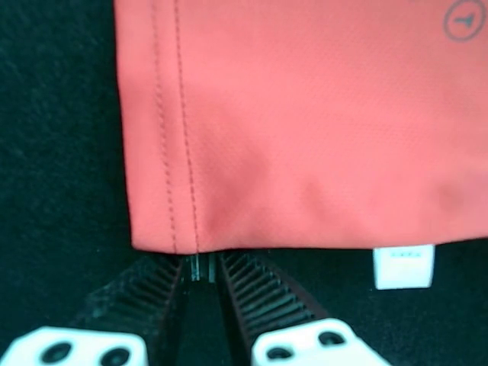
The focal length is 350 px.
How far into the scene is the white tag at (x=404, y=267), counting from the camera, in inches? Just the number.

4.8

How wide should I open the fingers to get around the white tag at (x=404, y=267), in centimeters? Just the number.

2.1

